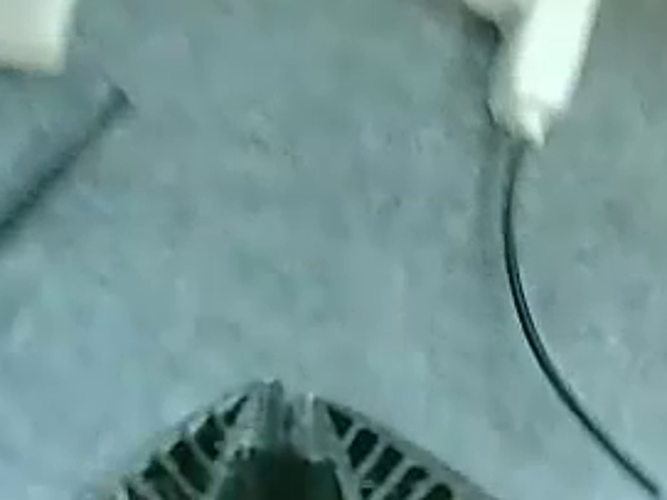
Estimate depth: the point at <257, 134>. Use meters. 0.35 meters
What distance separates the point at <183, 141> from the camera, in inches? 14 inches
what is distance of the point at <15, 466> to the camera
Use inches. 12 inches
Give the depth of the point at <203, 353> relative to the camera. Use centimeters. 32 centimeters
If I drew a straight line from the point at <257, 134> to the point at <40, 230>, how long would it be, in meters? 0.07 meters
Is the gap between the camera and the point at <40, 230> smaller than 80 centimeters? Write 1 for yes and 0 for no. 1
